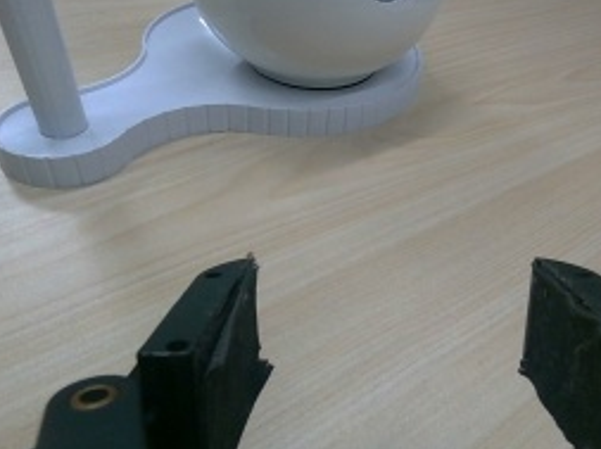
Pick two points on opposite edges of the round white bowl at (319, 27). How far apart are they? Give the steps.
True size ≈ 10.3 cm
Opposite edges: (214, 30), (424, 30)
Size in the image = 424 - 214 = 210 px
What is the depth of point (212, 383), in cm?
7.4
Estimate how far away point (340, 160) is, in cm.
25.8
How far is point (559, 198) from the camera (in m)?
0.256
